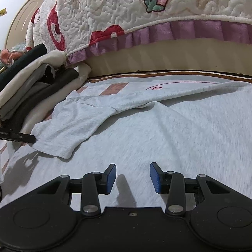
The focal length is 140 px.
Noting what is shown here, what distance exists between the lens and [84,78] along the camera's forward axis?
56.6 cm

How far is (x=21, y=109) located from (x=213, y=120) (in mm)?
530

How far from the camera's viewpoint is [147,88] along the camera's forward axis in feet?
1.074

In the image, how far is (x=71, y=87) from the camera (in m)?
0.532

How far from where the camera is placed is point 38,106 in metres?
0.442

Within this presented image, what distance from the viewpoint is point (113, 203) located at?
147 mm

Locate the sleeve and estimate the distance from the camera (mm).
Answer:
(72, 123), 286 mm

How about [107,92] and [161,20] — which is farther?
[107,92]

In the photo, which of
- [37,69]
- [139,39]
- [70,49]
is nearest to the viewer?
[139,39]

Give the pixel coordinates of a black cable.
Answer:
[1,193]

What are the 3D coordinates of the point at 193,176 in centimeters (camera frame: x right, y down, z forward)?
(7.1, 5.3, 13.4)

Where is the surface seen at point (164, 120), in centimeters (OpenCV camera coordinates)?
(5.8, -0.9, 21.2)

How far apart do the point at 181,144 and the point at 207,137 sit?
0.036 m

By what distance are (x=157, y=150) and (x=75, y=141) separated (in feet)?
0.501

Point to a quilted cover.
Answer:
(173, 23)

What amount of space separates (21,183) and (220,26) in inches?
21.28

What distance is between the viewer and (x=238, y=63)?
225 mm

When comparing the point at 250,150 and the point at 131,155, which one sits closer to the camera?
the point at 250,150

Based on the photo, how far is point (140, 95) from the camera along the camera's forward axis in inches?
10.87

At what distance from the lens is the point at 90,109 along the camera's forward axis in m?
0.324
